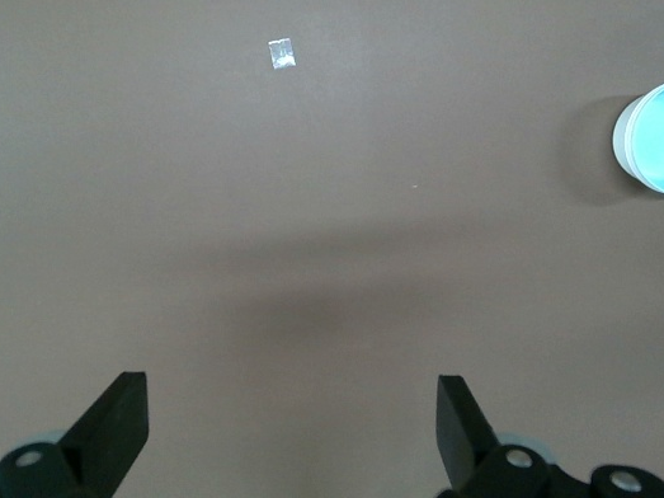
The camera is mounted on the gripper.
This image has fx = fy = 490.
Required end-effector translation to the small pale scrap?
3.6 cm to the left, 18.1 cm up and 39.2 cm forward

